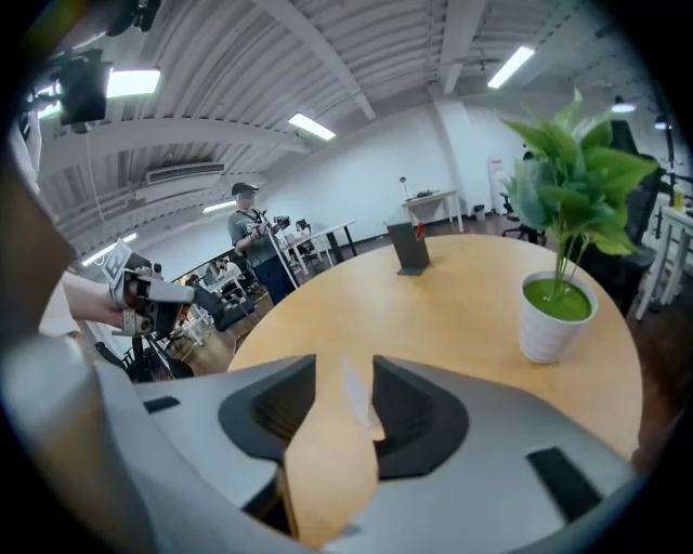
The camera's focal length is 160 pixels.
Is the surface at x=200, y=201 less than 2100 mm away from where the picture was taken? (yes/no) No.
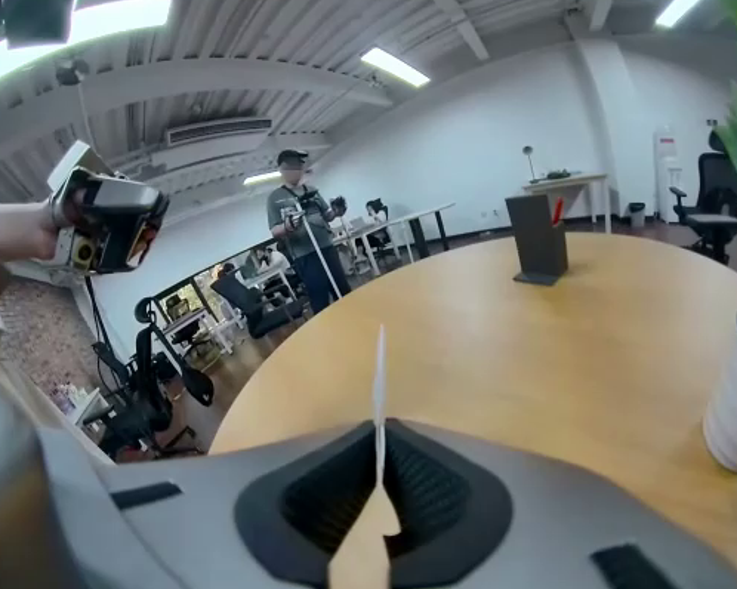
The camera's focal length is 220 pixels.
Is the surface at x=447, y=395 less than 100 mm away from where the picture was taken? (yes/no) No.
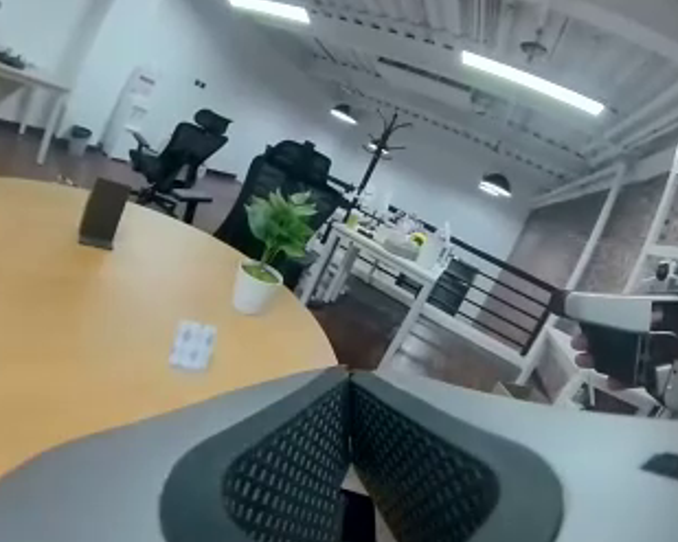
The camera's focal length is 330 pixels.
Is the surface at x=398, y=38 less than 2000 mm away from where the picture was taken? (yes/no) No.
